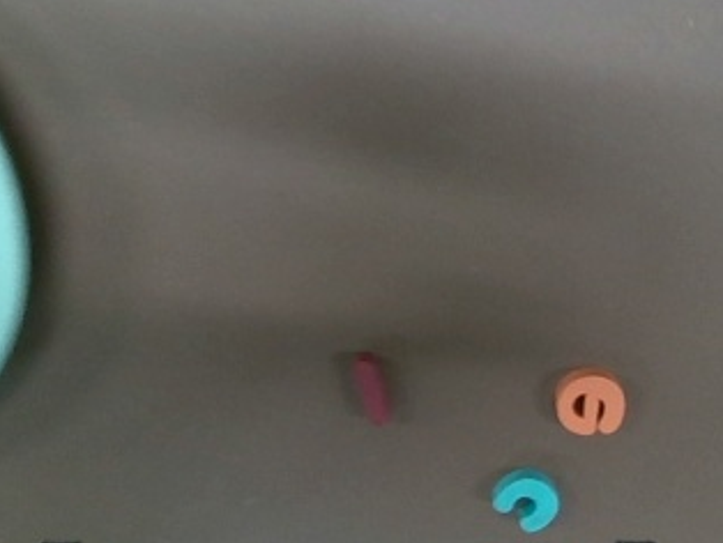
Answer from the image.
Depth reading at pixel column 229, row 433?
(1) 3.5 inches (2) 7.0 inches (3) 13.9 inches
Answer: (3)
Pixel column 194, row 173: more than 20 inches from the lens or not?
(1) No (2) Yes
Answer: (1)
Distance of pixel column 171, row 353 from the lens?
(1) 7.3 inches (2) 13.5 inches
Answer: (2)
